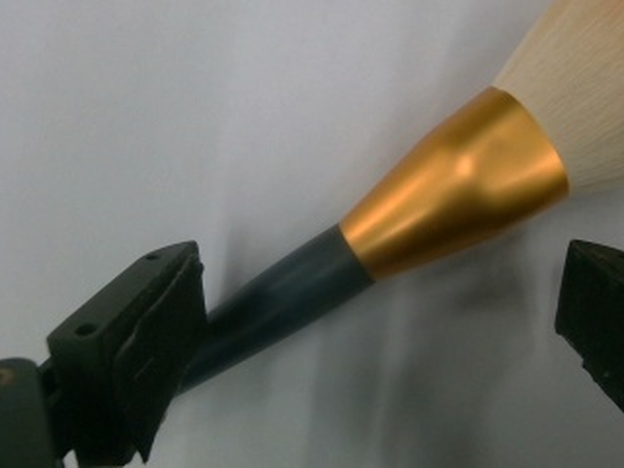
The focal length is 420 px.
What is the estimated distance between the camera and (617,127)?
7.5 centimetres

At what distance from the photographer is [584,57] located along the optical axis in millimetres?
76

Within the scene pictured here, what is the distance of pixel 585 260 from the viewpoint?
0.076m

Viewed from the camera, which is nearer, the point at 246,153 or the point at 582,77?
the point at 582,77

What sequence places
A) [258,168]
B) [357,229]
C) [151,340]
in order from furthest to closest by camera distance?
[258,168], [357,229], [151,340]

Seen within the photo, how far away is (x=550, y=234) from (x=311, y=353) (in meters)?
0.070

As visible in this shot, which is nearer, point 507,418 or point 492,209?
point 492,209

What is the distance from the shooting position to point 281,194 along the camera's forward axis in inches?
4.49

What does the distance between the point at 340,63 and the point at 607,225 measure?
80 millimetres

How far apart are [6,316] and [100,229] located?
1.52 inches

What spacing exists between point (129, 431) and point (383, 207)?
0.205 ft

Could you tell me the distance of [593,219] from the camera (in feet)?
0.336

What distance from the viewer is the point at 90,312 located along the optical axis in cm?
6.5

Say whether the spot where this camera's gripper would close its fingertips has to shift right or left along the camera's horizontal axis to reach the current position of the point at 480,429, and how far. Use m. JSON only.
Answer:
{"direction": "right", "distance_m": 0.028}

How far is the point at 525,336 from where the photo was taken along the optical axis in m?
0.106

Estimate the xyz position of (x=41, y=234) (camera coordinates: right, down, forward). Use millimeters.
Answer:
(-77, 0, 125)

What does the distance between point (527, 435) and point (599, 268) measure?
5.7cm

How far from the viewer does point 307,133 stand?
0.370ft

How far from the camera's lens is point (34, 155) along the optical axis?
0.409ft

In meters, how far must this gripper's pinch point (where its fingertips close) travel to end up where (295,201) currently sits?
0.026

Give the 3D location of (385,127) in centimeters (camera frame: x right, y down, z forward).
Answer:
(1.9, -2.8, 11.0)

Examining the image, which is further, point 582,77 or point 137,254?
point 137,254

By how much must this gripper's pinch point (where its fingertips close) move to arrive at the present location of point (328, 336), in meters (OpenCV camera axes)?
(-0.012, 0.020, 0.000)

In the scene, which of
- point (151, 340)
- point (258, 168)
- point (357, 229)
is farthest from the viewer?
point (258, 168)

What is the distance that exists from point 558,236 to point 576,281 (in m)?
0.028

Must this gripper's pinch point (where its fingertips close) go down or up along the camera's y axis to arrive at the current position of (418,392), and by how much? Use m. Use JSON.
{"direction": "down", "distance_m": 0.034}

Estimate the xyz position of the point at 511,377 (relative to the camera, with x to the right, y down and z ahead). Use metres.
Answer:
(0.052, 0.037, 0.106)
